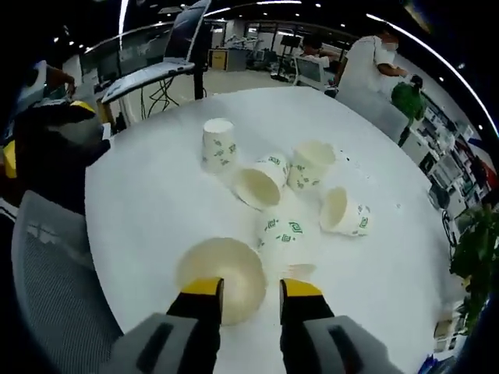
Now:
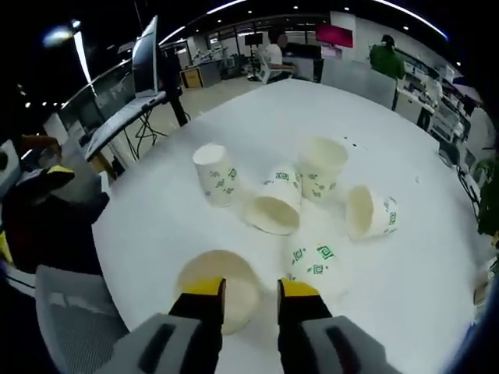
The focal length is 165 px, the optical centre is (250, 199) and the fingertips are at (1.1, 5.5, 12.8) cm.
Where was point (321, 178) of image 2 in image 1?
[307, 171]
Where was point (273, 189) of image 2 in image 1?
[263, 167]
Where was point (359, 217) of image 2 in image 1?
[332, 214]
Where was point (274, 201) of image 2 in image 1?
[263, 176]
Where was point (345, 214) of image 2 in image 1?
[320, 209]
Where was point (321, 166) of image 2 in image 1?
[310, 160]
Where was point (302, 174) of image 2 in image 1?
[292, 165]
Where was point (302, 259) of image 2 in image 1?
[274, 227]
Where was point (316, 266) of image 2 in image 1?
[285, 236]
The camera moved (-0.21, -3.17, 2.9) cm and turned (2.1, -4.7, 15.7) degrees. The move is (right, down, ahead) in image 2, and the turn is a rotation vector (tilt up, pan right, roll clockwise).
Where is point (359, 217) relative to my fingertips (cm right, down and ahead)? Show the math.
Match in image 1: (332, 214)
Lens distortion: too large to triangulate
Depth ≈ 19.2 cm
Right of the camera ≈ 15.3 cm
Down from the camera ≈ 2.5 cm
Offset = (right, down, depth) - fingertips = (15.3, 2.5, 19.2) - (1.1, 5.5, 12.8) = (14.2, -3.0, 6.4) cm
Between the fingers? no
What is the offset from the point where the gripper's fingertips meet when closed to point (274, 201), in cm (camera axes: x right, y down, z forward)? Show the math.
Match in image 1: (263, 176)
Lens distortion: small
Without the rotation = (263, 176) rotated by (-2.1, 4.7, -15.7) degrees = (271, 177)
Disparity in y = 177 - 201 = -24 px
Pixels from centre = 177 - 199 = -22 px
Depth = (focal length * move down - pixels from centre * move ahead) / disparity = (165 * (-3.17) - (-22) * 2.9) / (-24) = (-523.05 - (-63.8)) / (-24) = -459.25 / (-24) = 19.1 cm
Right of the camera = (x - centre x) * depth / focal length = (274 - 250) * 19.1 / 165 = 2.8 cm
Down from the camera = (y - centre y) * depth / focal length = (201 - 199) * 19.1 / 165 = 0.2 cm
Offset = (right, down, depth) - fingertips = (2.8, 0.2, 19.1) - (1.1, 5.5, 12.8) = (1.7, -5.3, 6.3) cm
Between the fingers? no
